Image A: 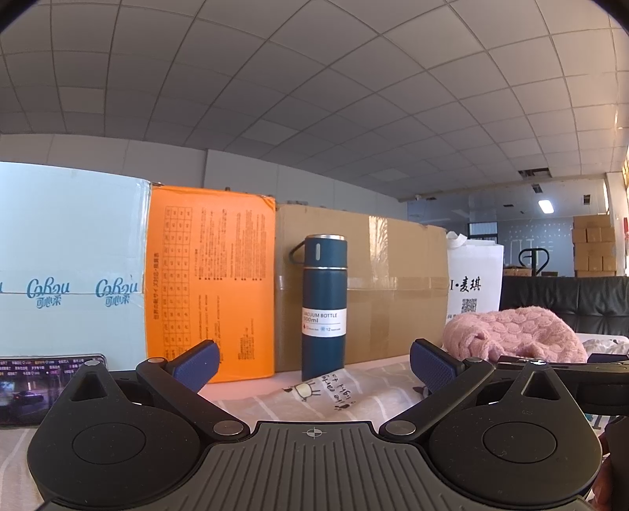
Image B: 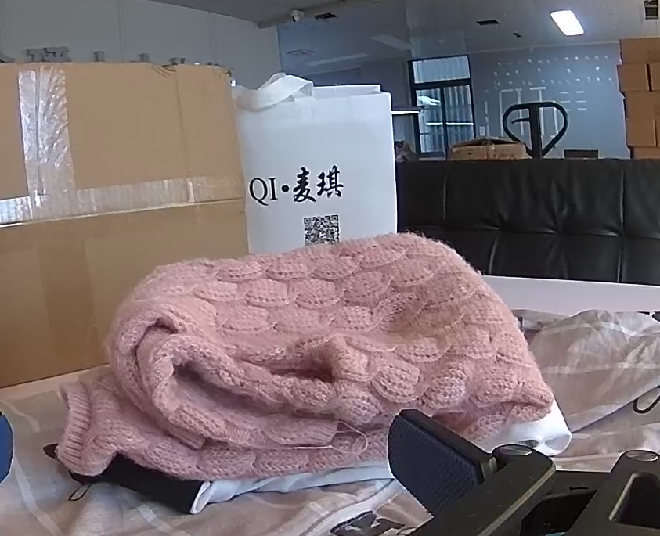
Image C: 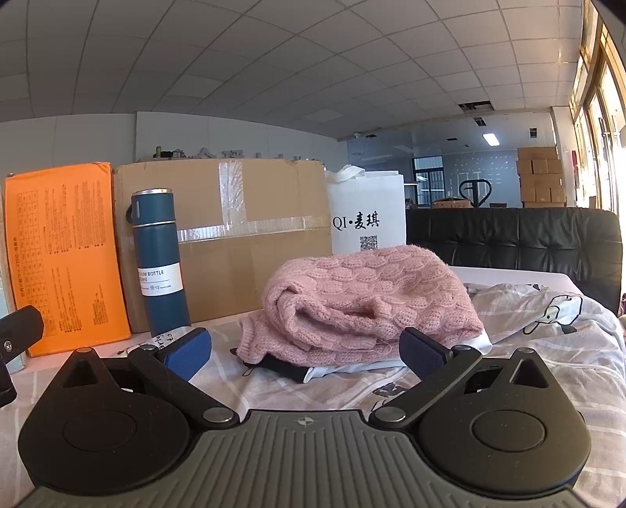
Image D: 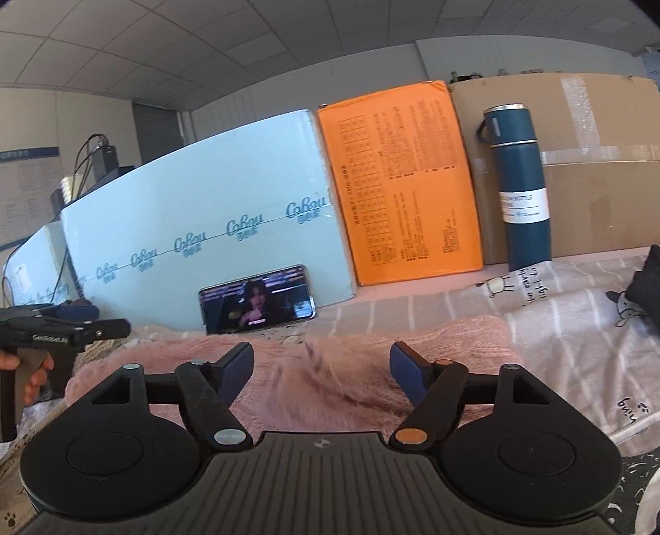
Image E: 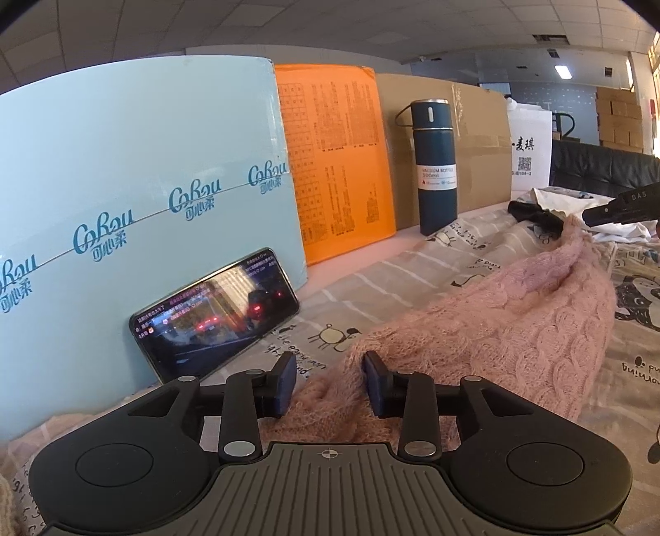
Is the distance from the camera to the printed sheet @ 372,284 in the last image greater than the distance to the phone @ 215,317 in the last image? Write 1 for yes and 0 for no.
1

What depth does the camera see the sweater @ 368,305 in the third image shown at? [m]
0.27

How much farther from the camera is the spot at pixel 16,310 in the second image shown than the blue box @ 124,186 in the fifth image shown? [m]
0.25

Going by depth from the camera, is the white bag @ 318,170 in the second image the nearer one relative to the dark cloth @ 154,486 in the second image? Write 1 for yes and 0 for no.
0

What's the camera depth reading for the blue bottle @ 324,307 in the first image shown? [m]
0.41

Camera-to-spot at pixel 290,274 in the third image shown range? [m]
0.30

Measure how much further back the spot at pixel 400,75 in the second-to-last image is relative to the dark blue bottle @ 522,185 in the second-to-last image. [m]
3.01

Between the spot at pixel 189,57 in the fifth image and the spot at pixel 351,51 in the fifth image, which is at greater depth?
spot at pixel 351,51 in the fifth image

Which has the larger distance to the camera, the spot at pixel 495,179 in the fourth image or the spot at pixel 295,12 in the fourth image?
spot at pixel 295,12 in the fourth image

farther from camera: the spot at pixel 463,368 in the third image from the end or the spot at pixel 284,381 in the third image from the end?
spot at pixel 284,381 in the third image from the end

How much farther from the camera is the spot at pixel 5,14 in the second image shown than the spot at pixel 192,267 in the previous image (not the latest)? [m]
3.20

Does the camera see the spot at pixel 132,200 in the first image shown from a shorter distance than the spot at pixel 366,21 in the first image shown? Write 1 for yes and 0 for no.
1

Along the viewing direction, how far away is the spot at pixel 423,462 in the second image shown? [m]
0.11

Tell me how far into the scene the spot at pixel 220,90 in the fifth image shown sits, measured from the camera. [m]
0.24

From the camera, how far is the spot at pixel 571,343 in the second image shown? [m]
0.38

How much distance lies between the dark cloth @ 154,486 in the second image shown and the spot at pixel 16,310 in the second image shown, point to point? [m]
0.27

